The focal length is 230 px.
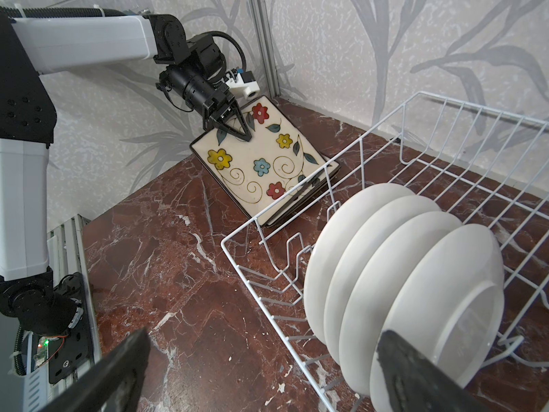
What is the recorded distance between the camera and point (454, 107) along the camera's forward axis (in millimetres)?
465

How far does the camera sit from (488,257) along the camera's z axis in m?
0.222

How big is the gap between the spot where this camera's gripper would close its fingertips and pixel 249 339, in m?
0.293

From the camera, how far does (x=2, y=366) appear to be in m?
0.398

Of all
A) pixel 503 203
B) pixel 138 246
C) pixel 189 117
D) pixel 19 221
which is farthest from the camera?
pixel 189 117

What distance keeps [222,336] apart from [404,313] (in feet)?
0.901

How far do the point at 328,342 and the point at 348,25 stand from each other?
1.949ft

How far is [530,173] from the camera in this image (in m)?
0.429

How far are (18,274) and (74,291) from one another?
0.488 feet

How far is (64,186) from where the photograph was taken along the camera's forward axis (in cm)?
58.5

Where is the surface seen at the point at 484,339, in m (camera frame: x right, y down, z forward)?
(0.208, 0.124, 0.244)

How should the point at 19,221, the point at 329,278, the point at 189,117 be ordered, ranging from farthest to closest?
the point at 189,117
the point at 19,221
the point at 329,278

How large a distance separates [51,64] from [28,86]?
0.042 m

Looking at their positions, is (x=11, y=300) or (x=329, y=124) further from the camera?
(x=329, y=124)

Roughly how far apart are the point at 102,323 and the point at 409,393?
1.705ft

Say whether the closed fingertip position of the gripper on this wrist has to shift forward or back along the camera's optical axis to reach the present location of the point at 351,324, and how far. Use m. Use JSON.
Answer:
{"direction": "forward", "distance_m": 0.111}

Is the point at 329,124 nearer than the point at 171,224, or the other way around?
the point at 171,224

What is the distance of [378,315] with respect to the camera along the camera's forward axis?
0.195m

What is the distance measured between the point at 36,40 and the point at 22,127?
0.103 metres

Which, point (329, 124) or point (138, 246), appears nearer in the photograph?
point (138, 246)

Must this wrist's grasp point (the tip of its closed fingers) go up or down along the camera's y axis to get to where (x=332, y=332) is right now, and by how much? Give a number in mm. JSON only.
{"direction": "down", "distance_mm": 62}

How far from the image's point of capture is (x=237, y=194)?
491 millimetres

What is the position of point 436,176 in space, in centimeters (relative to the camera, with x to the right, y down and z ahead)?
(30.9, -5.2, 46.6)

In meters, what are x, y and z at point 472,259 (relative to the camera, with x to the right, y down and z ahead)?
(0.169, 0.043, 0.210)

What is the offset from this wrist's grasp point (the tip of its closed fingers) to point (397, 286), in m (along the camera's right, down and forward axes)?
(0.106, 0.010, 0.100)

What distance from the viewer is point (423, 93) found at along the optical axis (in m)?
0.447

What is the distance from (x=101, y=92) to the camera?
1.791ft
